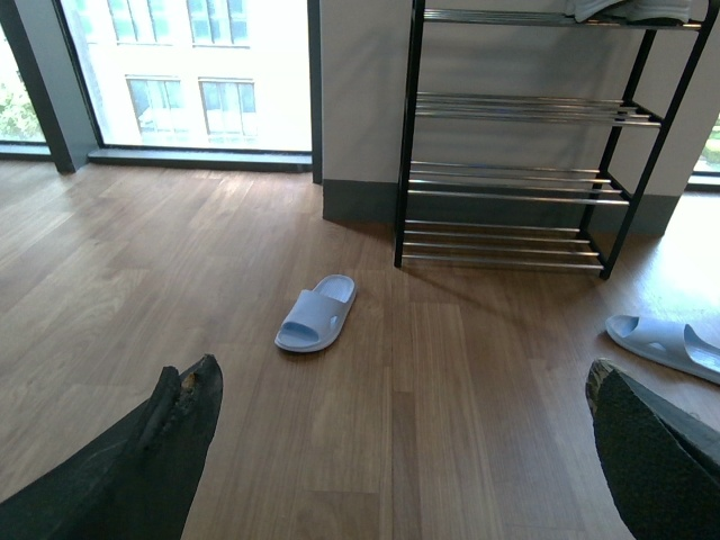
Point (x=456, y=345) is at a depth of eighty-six centimetres.
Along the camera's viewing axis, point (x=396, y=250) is one hundred eight centimetres out.
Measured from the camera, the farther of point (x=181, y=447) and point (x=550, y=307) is point (x=550, y=307).
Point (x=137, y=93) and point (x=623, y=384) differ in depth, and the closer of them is point (x=623, y=384).
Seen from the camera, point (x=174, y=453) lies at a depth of eight centimetres.
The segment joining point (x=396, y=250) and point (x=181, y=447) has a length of one hundred one centimetres.
